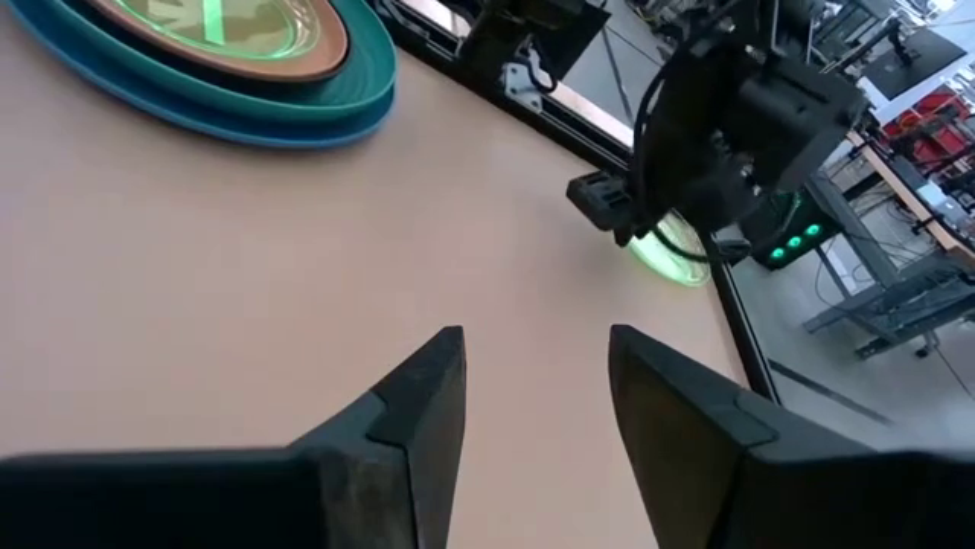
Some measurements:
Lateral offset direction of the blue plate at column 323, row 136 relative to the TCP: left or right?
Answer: left
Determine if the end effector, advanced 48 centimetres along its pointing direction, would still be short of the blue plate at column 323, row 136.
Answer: nope
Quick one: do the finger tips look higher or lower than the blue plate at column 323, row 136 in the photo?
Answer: lower
